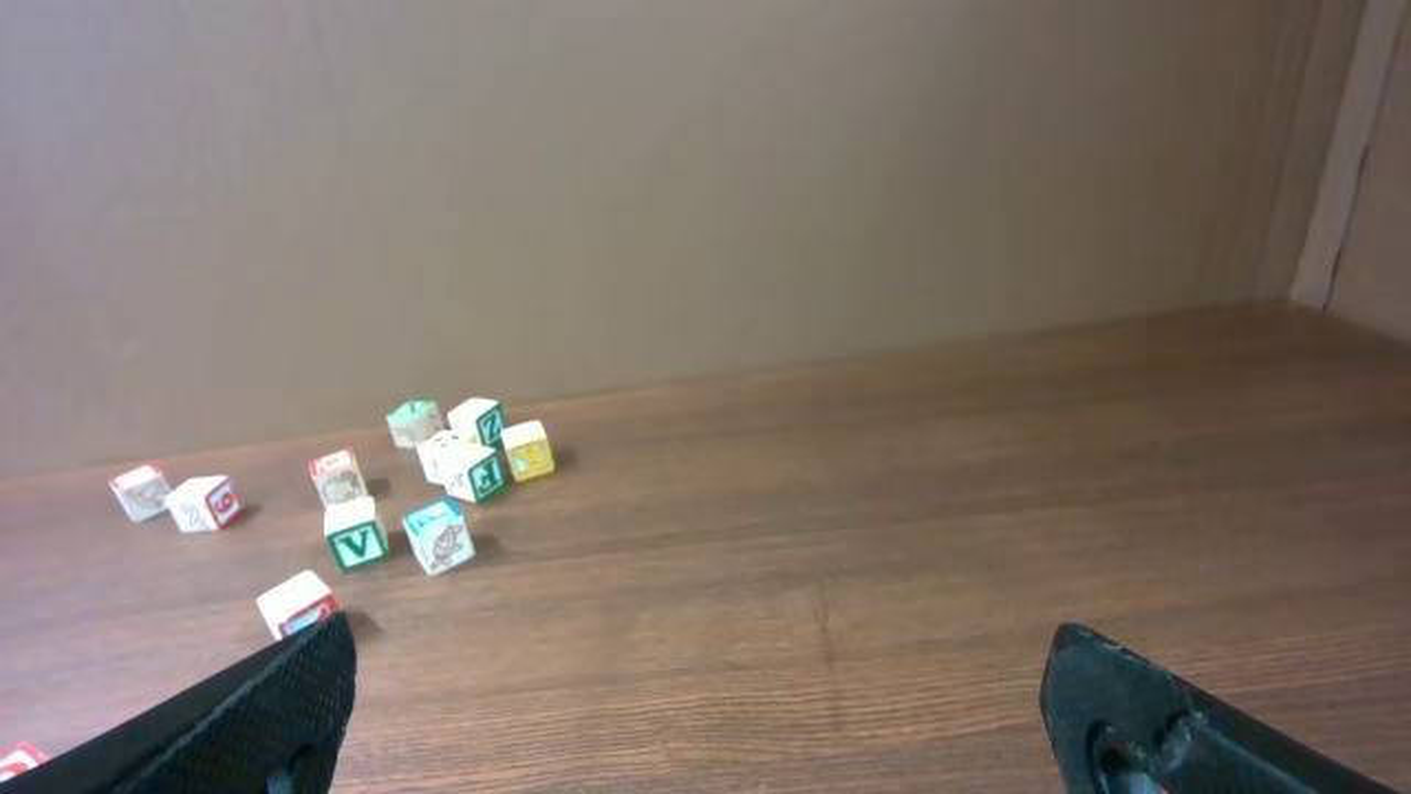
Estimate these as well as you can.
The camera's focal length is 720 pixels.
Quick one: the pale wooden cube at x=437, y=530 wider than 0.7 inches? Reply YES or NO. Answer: YES
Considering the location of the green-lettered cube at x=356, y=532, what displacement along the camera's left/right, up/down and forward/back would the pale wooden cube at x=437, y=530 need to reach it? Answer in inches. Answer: 2.2 inches to the left, 0.2 inches down, 0.7 inches forward
